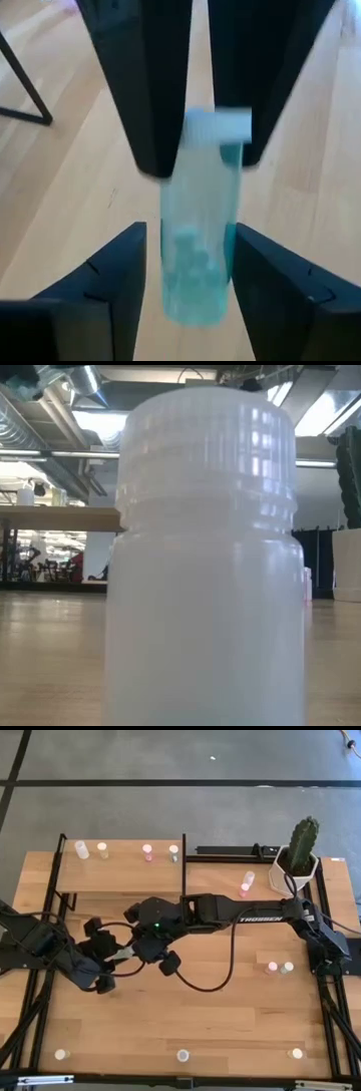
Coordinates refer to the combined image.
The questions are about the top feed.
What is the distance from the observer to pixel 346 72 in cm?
43.1

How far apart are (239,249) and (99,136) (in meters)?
0.327

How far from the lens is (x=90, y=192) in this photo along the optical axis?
35.6 centimetres

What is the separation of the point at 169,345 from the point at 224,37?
0.271 m

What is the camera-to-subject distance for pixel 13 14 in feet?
1.628

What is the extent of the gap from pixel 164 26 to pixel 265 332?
0.071 metres

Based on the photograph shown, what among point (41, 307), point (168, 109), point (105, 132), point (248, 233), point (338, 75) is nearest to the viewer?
point (41, 307)

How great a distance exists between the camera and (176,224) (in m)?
0.092

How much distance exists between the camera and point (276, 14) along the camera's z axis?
81mm

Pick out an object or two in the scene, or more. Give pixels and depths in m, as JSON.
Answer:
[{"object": "pale green bottle", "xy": [198, 247], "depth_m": 0.094}]

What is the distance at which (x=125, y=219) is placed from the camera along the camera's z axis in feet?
1.120

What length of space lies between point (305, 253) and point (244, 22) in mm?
283

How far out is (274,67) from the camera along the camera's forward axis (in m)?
0.084

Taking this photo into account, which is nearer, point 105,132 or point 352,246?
point 352,246

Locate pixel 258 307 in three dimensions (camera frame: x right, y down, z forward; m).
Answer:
(0.019, 0.031, 0.080)

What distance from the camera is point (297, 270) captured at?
73 millimetres

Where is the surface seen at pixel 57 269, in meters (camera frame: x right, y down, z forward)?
(-0.124, 0.090, 0.318)

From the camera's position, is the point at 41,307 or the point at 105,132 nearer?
the point at 41,307
